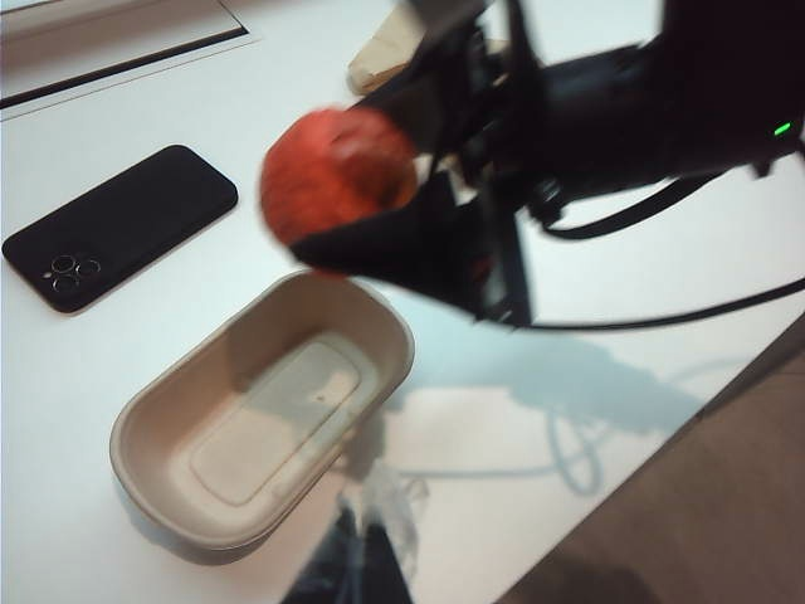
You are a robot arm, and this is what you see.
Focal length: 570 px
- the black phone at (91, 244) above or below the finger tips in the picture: above
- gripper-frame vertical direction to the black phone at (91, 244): down
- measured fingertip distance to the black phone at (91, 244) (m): 0.417
